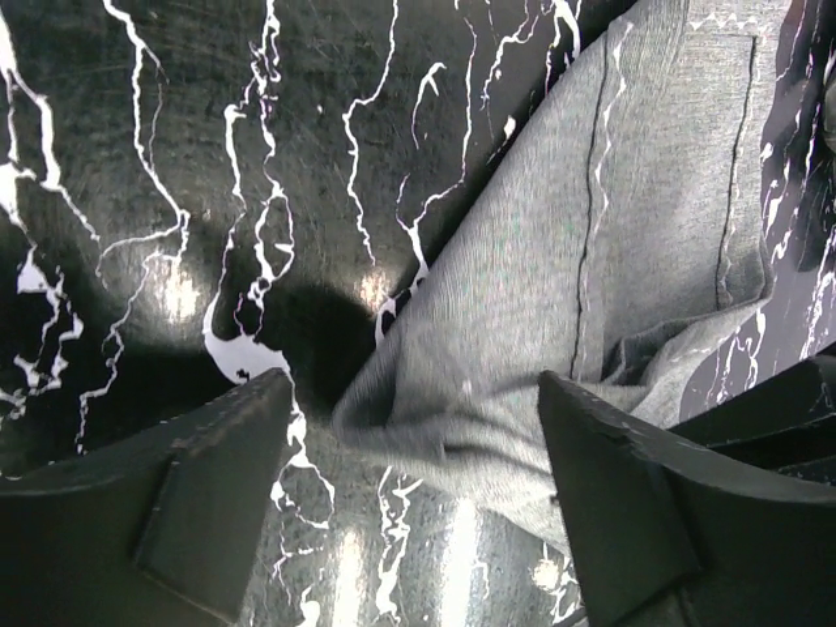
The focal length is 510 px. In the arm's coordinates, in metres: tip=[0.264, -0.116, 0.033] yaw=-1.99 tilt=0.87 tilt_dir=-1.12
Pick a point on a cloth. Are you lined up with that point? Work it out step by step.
Cloth: at (608, 260)
Where the gripper would land if lowered vertically: (367, 361)
Gap right in the image ≈ 0.129 m
Gap up in the image ≈ 0.026 m
Image right, in the arm's axes = (cos(yaw), sin(yaw)) = (cos(-1.99), sin(-1.99)) = (-0.407, -0.913)
Image up, in the arm's axes = (-sin(yaw), cos(yaw)) = (0.913, -0.407)
Move = gap right * image right + gap up * image up = 0.129 * (-0.407, -0.913) + 0.026 * (0.913, -0.407) = (-0.029, -0.128) m
Goal = tip + move = (0.264, -0.116) + (-0.029, -0.128) = (0.235, -0.244) m
Distance to move = sqrt((-0.029)^2 + (-0.128)^2) = 0.131 m
Lined up (within 0.02 m)? 0.131 >= 0.02, so no
